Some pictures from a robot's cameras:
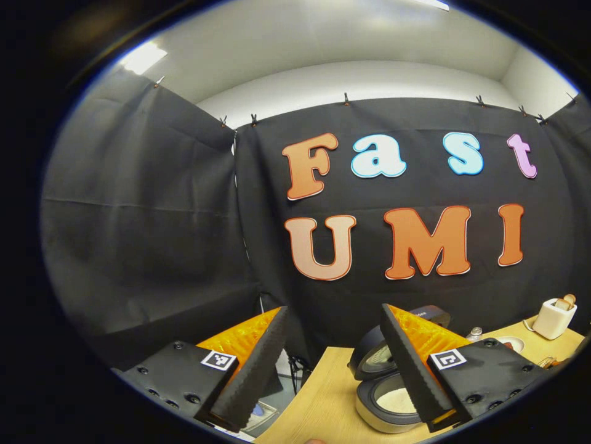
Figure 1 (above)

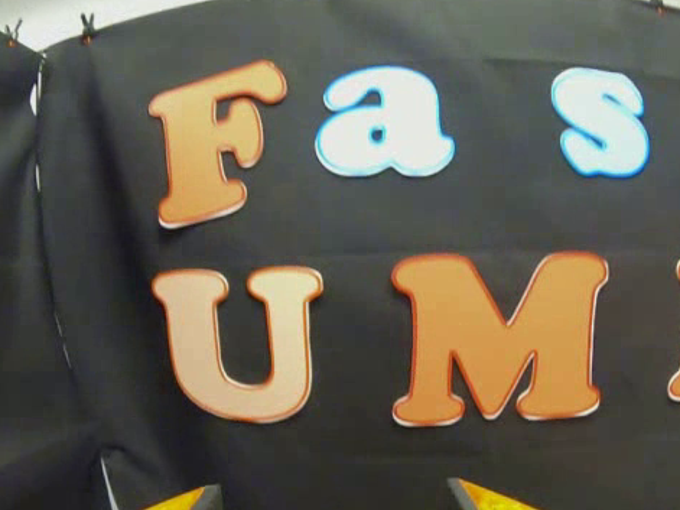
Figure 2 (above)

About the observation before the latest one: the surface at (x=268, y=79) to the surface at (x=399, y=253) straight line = 142.8cm.
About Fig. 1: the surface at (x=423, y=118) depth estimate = 63.0cm.
